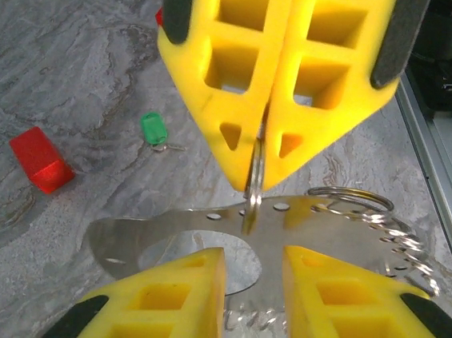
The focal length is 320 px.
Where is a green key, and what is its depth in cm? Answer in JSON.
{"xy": [153, 126], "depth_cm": 33.5}
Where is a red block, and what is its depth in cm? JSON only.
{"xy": [45, 166], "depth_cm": 27.9}
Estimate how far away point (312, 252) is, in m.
0.084
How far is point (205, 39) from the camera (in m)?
0.063
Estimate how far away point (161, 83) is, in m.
0.381
